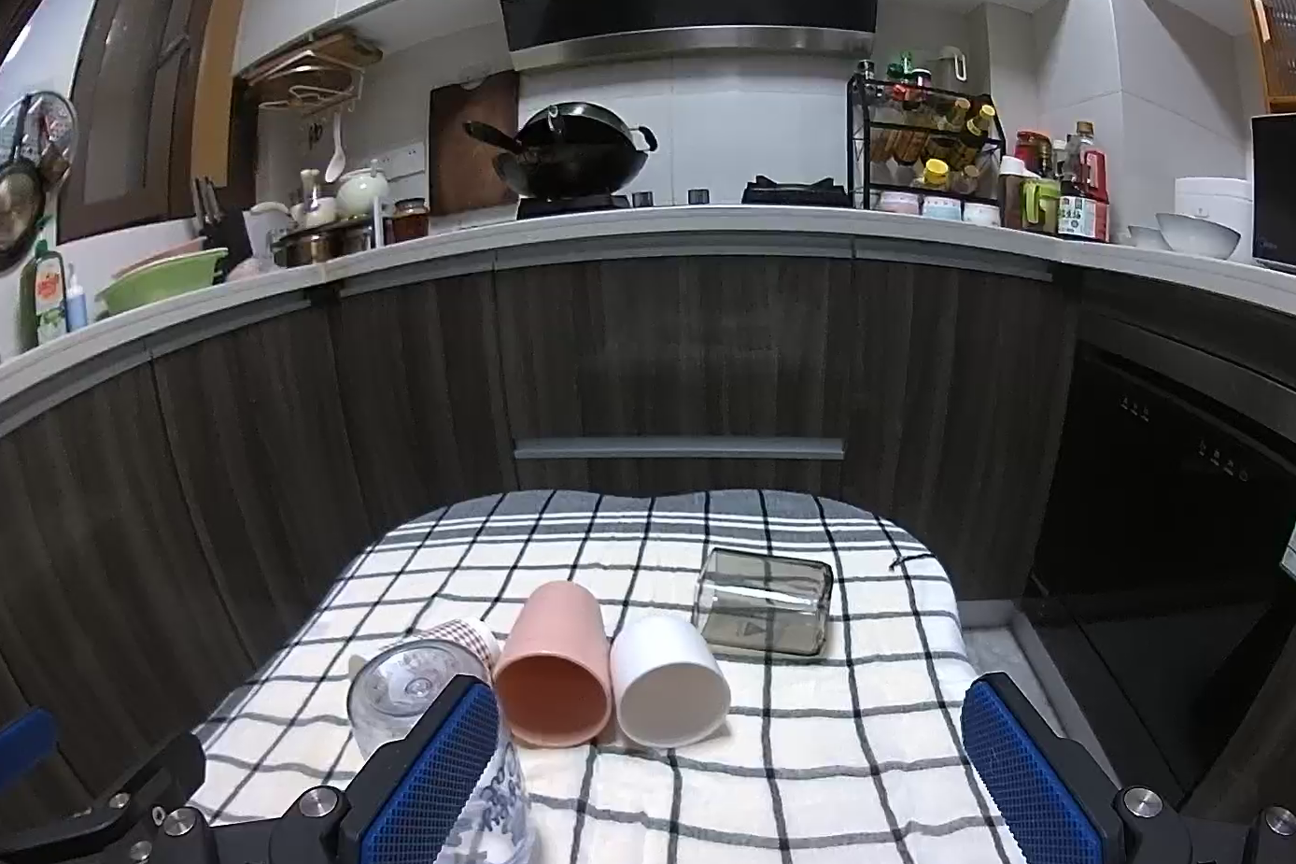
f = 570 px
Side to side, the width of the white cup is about 64mm.
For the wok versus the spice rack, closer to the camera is the wok.
